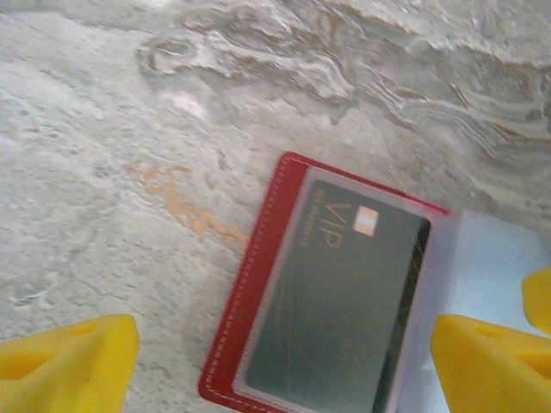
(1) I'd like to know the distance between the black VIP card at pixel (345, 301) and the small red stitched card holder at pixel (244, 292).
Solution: 4.1 centimeters
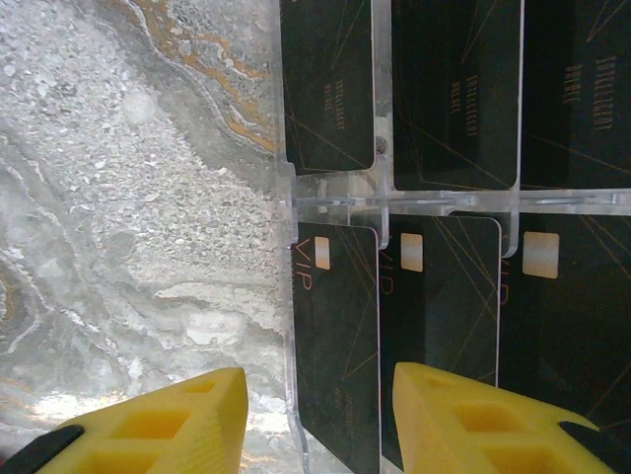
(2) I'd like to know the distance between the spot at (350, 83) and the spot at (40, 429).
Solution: 18.3 centimeters
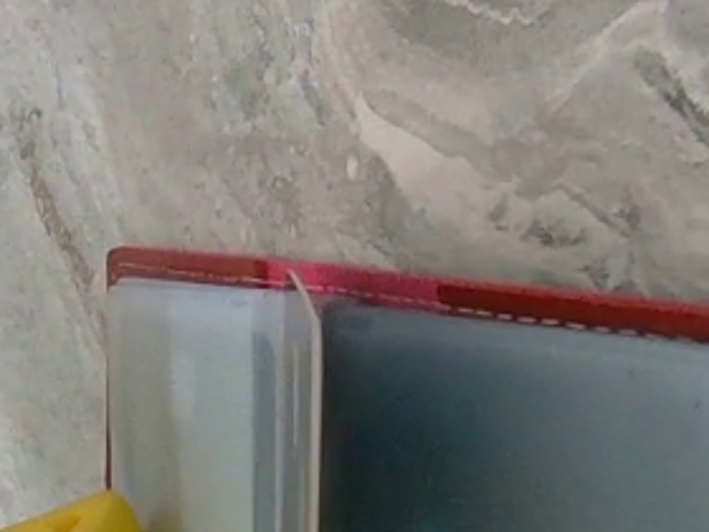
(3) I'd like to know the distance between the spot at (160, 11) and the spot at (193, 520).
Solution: 8.7 centimeters
